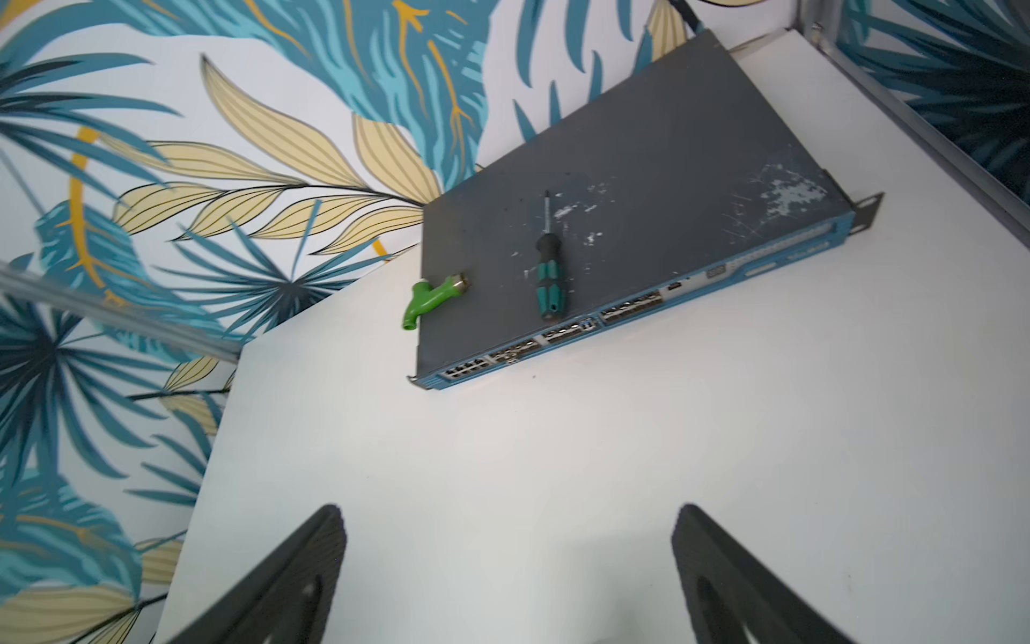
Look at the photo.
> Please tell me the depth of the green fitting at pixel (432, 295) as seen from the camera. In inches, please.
Roughly 18.3 inches from the viewpoint.
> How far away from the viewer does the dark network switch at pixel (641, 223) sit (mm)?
Roughly 369 millimetres.
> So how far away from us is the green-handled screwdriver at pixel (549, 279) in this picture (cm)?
Approximately 36.4 centimetres.
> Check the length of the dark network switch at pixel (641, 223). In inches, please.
around 17.3 inches
